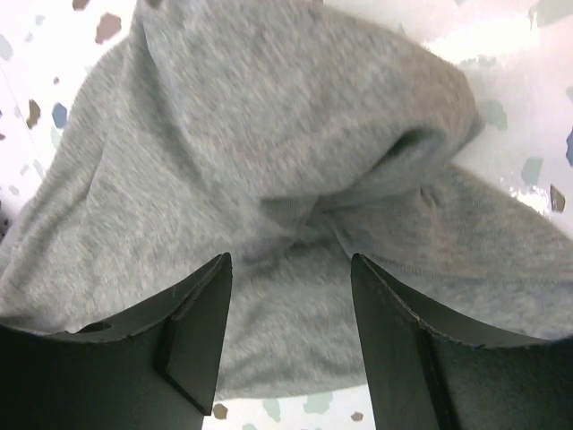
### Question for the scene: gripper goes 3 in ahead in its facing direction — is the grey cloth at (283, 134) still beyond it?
no

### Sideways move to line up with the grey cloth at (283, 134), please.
left by 0.1 in

